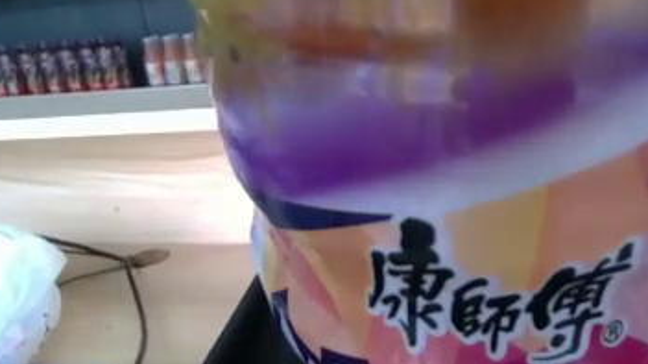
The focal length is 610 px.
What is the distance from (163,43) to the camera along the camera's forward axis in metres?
2.09

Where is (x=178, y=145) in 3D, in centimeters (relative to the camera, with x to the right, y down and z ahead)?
(-14.3, -3.5, 64.6)

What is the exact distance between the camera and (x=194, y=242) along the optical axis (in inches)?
26.59

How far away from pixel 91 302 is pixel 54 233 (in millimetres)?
192

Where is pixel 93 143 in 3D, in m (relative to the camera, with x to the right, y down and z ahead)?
(-0.238, -0.038, 0.684)

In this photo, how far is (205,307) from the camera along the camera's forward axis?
1.746ft

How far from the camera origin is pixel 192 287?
1.888 feet

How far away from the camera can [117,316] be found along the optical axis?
1.790 feet

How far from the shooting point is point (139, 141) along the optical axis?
2.171 feet

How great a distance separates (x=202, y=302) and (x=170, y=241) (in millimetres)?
161

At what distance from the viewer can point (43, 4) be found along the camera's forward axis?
7.416 ft

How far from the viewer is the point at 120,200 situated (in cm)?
69.7

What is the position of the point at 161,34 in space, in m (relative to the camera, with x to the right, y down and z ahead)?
(-0.545, -0.502, 2.248)

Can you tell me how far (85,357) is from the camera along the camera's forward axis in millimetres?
490
